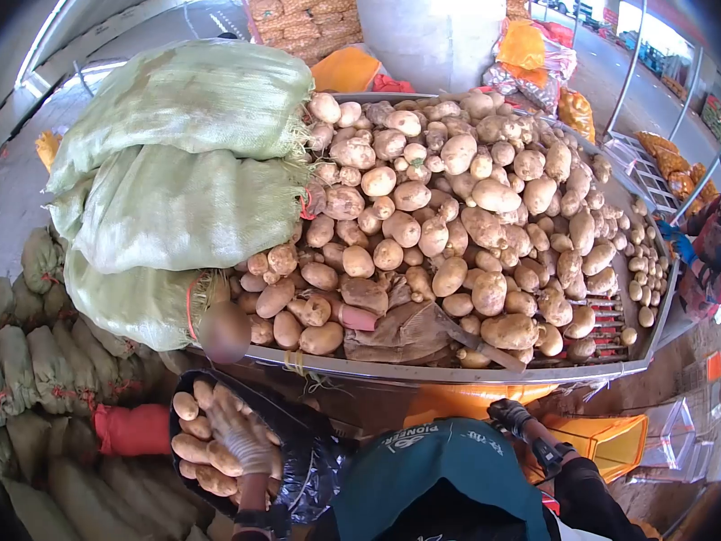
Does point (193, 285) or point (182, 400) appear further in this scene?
point (182, 400)

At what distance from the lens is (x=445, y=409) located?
77.1cm

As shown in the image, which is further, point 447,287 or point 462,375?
point 447,287

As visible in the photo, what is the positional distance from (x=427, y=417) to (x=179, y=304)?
853mm

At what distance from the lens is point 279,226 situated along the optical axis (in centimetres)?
48.3

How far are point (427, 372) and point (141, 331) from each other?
0.597 m

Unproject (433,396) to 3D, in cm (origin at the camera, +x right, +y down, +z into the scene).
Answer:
(21.5, 36.5, 73.0)

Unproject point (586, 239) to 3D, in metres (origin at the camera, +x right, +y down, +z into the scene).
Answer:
(0.494, -0.071, 0.453)

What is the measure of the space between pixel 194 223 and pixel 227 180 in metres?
0.102

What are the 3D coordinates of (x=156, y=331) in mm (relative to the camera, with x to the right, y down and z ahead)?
(-434, 128, 461)

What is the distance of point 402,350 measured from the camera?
0.495m

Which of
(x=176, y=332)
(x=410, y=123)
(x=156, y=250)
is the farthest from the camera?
(x=410, y=123)

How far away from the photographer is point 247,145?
479mm

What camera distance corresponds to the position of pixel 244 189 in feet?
1.619

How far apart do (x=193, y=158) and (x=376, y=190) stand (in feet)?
1.278

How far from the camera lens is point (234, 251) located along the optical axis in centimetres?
48.6

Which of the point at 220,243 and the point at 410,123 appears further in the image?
the point at 410,123

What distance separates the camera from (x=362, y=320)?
0.497m

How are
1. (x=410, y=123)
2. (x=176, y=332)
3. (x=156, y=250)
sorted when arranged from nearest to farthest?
(x=156, y=250) < (x=176, y=332) < (x=410, y=123)

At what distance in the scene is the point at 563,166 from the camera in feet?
1.566

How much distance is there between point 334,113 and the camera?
21.82 inches

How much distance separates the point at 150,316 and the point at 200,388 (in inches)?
10.42

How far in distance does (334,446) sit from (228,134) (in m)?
0.810
